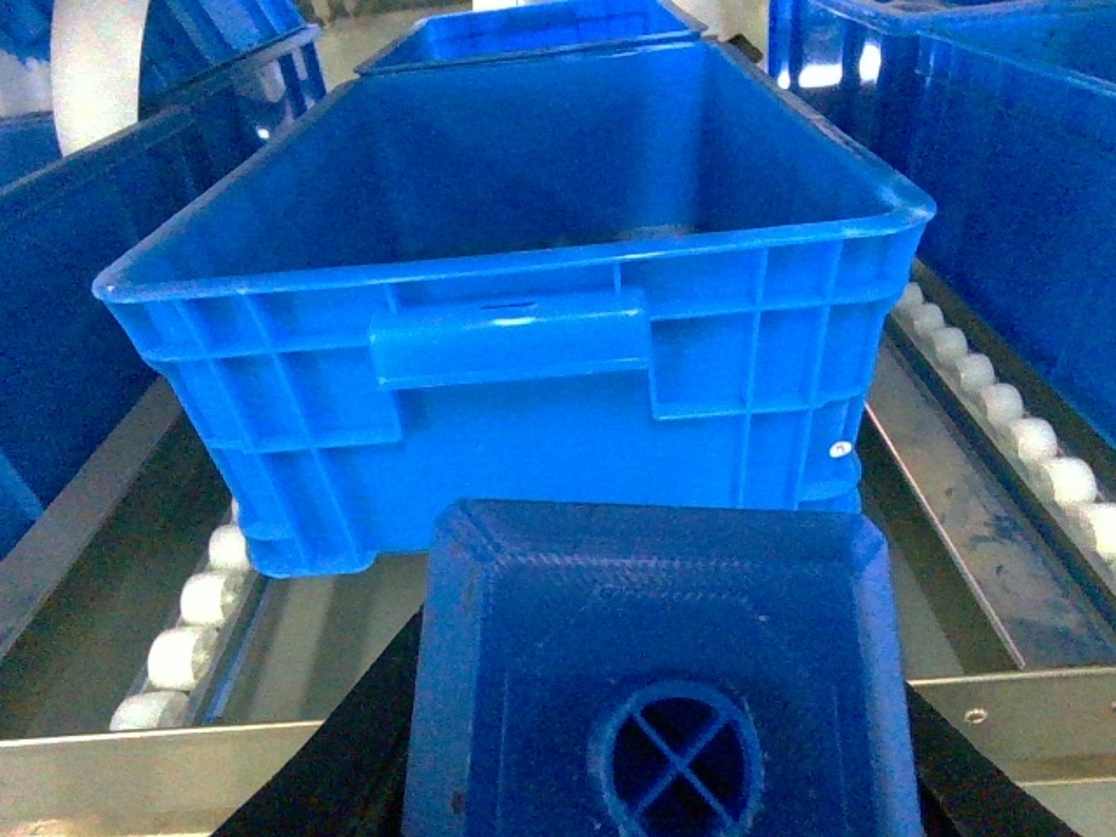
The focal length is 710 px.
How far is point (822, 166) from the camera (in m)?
0.335
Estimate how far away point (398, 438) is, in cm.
29.6
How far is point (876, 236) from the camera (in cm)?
24.9
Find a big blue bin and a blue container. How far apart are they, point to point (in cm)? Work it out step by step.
Big blue bin: at (1013, 152), depth ≈ 44.8 cm
Blue container: at (590, 278), depth ≈ 25.2 cm
Gap in the image plane ≈ 30.4 cm
Depth gap = 44.8 - 25.2 = 19.6 cm
Straight-line distance = √(gap in the image plane² + depth gap²) = √(30.4² + 19.6²) = 36.2 cm
